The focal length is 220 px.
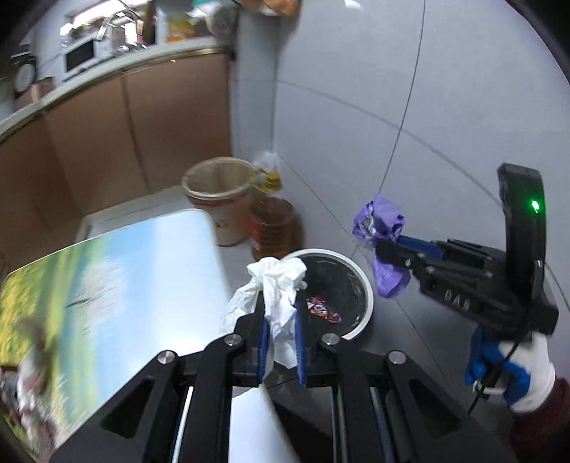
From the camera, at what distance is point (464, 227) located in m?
0.24

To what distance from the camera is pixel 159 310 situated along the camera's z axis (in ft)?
0.70

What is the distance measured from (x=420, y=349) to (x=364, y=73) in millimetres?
568

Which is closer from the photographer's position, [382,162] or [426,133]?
[426,133]

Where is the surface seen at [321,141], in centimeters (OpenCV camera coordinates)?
(10.4, -25.8, 53.2)

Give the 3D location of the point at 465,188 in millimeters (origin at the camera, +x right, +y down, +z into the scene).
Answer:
(256, -71, 220)

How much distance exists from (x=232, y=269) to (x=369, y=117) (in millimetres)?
670

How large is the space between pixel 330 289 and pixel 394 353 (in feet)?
1.78

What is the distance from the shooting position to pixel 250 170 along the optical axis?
0.79m

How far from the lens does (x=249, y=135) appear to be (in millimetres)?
800

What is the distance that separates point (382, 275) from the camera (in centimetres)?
18.2

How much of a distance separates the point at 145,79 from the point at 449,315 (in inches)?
46.34

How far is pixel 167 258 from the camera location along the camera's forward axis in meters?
0.26

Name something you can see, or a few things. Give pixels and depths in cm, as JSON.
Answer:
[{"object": "crumpled white tissue", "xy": [280, 281], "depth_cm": 11.1}, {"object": "purple wrapper", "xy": [387, 221], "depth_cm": 17.2}, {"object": "beige bucket", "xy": [217, 196], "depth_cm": 66.0}, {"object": "colourful wrapper", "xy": [321, 308], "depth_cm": 60.3}, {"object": "white-rimmed trash bin", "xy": [367, 299], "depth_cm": 45.7}, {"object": "tiled wall", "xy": [392, 89], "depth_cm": 27.3}]

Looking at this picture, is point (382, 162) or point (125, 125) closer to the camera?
point (382, 162)

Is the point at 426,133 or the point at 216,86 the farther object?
the point at 216,86

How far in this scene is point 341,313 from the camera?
1.853 feet

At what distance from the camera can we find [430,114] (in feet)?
0.75
